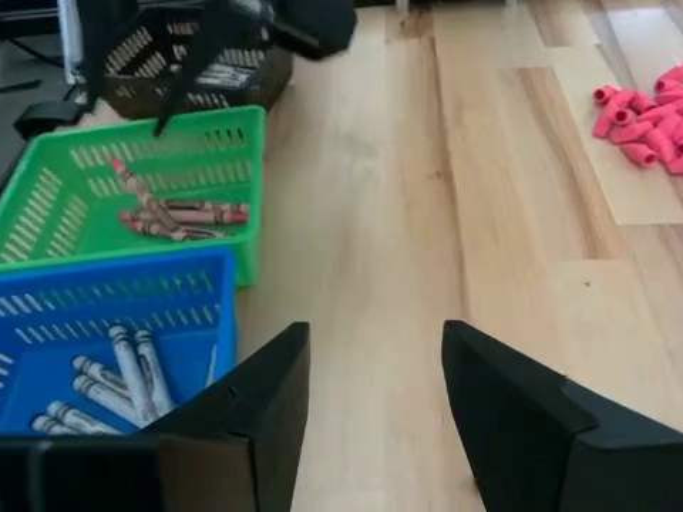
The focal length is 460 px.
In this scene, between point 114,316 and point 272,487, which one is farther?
point 114,316

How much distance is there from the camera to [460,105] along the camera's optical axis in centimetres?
36.5

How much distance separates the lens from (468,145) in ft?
1.098

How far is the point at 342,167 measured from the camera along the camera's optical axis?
33.4cm

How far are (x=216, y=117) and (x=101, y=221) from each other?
0.373 feet

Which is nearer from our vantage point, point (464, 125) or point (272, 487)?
point (272, 487)

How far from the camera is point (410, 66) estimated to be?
0.408 meters

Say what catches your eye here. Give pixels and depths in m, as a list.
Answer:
- silver-grey crayons (128, 373): 0.229 m

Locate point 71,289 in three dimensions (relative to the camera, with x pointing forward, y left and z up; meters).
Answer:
(0.229, 0.136, -0.017)

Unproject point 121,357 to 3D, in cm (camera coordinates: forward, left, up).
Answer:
(23.5, 11.3, -5.2)

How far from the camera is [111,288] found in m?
0.231

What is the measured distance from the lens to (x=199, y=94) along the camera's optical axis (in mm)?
329

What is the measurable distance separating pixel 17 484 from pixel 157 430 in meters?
0.024

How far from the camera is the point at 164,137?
0.301 metres

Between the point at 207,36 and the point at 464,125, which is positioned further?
the point at 464,125

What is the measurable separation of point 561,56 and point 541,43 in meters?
0.026

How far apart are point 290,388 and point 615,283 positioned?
0.237 meters

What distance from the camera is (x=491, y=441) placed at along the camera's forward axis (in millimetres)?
81
